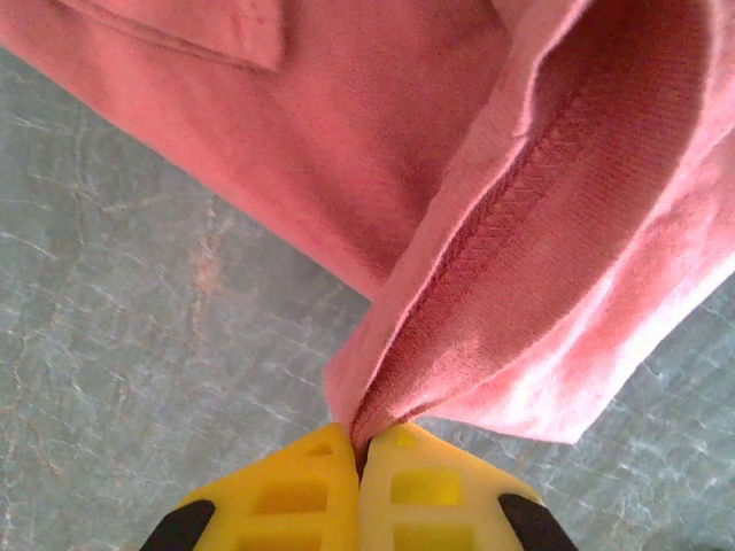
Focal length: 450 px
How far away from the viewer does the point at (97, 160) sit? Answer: 16.7 centimetres
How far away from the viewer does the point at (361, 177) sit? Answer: 15.7 centimetres
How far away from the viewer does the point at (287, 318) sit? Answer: 18.7 centimetres
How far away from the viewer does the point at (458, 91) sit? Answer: 14.9 centimetres
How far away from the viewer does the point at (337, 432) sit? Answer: 8.5 centimetres
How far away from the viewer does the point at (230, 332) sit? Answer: 18.8 centimetres
